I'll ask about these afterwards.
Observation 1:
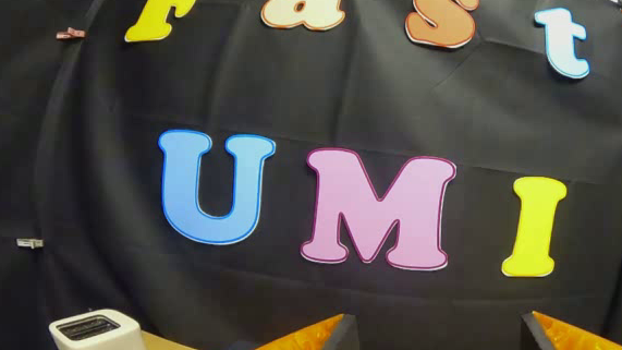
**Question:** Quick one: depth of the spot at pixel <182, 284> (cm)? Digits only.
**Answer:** 92.3

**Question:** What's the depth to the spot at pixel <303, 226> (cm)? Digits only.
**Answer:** 87.7

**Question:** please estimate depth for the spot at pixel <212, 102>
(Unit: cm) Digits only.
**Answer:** 95.1

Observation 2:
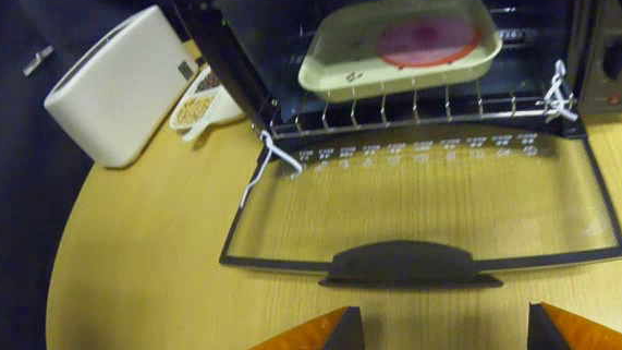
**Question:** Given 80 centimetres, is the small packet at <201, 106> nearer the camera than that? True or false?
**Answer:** true

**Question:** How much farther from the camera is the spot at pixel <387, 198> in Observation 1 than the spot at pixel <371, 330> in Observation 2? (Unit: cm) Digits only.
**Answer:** 62.7

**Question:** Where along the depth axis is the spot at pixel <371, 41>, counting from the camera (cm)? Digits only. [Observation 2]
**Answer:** 27.7

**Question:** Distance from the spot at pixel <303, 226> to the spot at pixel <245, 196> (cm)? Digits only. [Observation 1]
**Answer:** 17.1

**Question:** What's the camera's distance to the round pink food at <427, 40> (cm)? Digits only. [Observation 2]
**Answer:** 25.1

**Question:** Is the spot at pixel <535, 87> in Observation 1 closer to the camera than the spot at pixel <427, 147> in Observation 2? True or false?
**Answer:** false

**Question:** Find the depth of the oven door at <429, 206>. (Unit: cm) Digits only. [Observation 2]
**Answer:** 25.4

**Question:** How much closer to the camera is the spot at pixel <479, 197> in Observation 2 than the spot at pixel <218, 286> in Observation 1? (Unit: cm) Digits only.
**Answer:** 66.5

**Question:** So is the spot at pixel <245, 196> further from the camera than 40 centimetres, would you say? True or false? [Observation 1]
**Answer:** true

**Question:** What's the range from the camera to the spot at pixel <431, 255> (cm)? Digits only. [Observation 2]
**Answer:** 20.4

